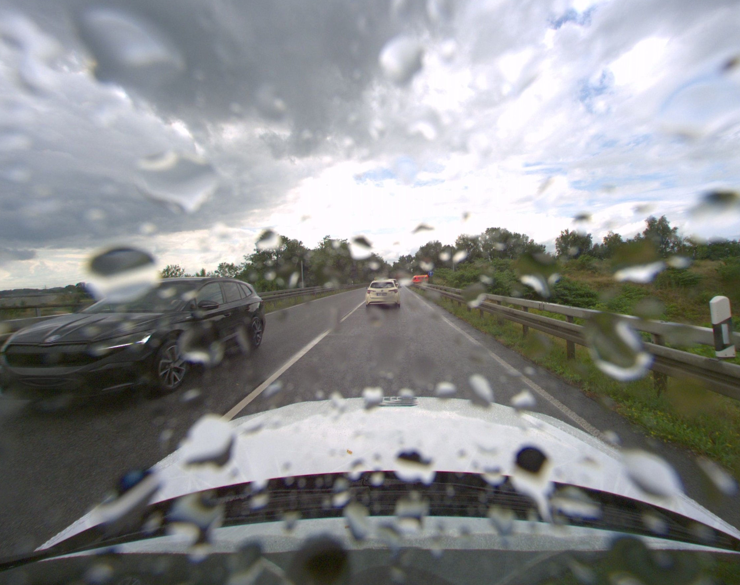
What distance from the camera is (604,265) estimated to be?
195ft

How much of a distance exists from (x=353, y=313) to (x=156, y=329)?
937 cm

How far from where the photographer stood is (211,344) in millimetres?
5716

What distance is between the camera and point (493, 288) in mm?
26150

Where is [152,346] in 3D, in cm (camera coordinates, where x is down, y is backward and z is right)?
(78, -499, -322)

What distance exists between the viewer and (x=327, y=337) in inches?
331

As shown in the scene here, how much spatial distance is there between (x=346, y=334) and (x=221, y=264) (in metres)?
61.9

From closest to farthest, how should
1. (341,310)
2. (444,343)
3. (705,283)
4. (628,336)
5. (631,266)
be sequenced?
(628,336)
(444,343)
(341,310)
(705,283)
(631,266)

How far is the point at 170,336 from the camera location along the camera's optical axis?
204 inches

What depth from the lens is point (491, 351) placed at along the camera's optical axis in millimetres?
6297

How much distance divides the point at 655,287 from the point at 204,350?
211 feet

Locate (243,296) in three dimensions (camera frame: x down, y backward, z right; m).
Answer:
(0.09, -7.91, -3.02)

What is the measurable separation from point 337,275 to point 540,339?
5089cm

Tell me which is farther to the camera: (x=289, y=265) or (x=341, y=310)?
(x=289, y=265)

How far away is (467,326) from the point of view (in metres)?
9.58

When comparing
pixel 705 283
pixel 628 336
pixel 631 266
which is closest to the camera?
pixel 628 336

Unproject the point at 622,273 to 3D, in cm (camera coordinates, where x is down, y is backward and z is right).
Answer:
(-341, -5605, 4583)

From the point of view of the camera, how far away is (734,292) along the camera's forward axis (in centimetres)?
4685

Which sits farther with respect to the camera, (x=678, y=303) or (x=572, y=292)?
(x=678, y=303)

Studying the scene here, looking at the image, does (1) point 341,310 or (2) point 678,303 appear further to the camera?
(2) point 678,303

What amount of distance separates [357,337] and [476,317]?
491cm

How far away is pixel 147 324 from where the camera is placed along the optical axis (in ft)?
16.8

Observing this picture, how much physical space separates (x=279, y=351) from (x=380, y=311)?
27.7 ft
